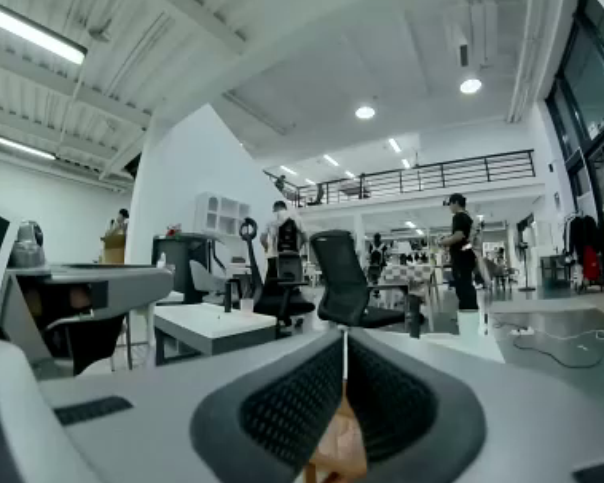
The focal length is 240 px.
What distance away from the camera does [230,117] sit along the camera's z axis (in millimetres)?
7444

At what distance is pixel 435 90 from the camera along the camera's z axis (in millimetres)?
5347

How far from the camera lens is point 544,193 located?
13.849 ft

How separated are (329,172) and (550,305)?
779.0 centimetres

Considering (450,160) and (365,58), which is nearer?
(365,58)

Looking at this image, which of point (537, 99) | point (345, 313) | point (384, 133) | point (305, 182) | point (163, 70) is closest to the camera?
point (345, 313)

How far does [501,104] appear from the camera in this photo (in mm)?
4732

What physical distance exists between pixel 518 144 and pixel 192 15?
772.8 cm

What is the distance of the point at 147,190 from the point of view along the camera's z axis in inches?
104.12

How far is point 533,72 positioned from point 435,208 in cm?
435.1

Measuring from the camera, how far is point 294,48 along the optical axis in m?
1.528

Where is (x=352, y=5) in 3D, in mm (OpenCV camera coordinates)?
(266, -1511, 1098)

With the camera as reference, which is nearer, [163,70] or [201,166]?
[163,70]

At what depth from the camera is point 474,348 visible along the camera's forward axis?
68.0 centimetres

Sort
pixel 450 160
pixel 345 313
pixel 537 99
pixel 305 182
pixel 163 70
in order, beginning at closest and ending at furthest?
pixel 345 313, pixel 163 70, pixel 537 99, pixel 450 160, pixel 305 182

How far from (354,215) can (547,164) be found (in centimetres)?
564.1

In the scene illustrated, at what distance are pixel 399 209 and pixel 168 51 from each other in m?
6.390

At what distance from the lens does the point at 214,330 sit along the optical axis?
1105 mm

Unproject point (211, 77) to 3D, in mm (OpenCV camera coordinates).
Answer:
(-900, -1478, 1917)

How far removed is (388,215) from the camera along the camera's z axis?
711.0 cm

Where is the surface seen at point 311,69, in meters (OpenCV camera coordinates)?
(0.108, -4.521, 5.437)

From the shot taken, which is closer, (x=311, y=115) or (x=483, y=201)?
(x=483, y=201)

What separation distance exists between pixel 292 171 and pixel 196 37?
7.592m
